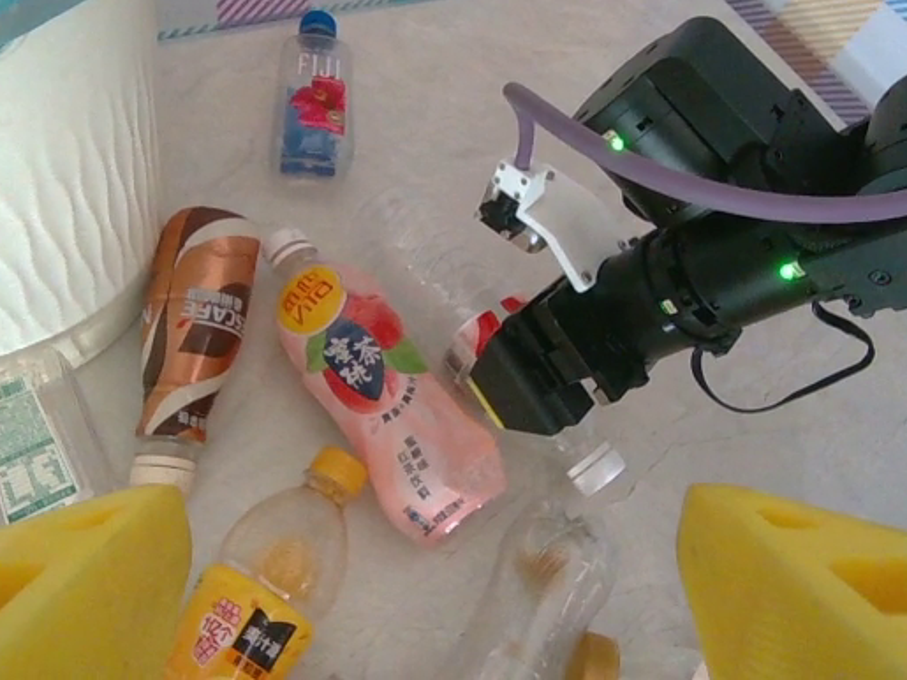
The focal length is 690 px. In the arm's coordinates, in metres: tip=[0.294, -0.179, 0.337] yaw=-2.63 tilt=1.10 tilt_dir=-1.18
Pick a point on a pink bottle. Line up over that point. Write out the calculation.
Pink bottle: pixel (386, 397)
Going straight down, the gripper lands: below the picture
Offset right in the picture ≈ 0.032 m
Offset up in the picture ≈ 0.136 m
Picture right, in the arm's axes = (cos(yaw), sin(yaw)) = (cos(-2.63), sin(-2.63)) = (-0.872, -0.490)
Picture up, in the arm's axes = (-sin(yaw), cos(yaw)) = (0.490, -0.872)
Move = offset right · picture right + offset up · picture up = 0.032 · (-0.872, -0.490) + 0.136 · (0.490, -0.872) = (0.039, -0.134) m
Goal = tip + move = (0.294, -0.179) + (0.039, -0.134) = (0.333, -0.313) m
Distance to move = √(0.039² + (-0.134)²) = 0.140 m
Lined up before moving (within 0.02 m)? 0.140 ≥ 0.02, so no
